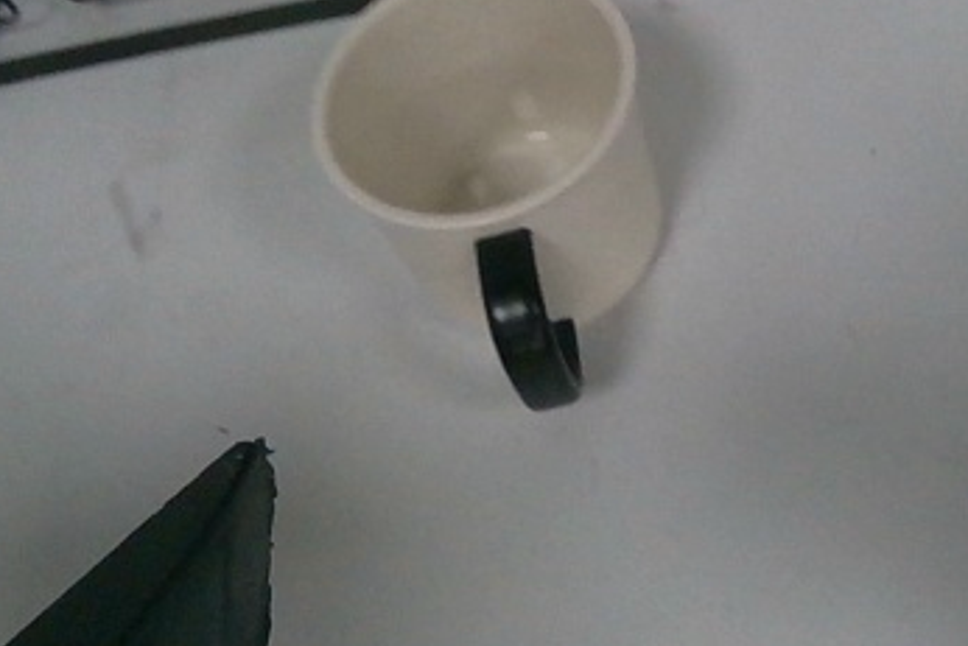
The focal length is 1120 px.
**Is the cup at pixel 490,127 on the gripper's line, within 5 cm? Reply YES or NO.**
NO.

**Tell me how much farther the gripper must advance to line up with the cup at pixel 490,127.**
0.288 m.

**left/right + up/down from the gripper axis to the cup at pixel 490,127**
0.046 m to the left, 0.111 m down.

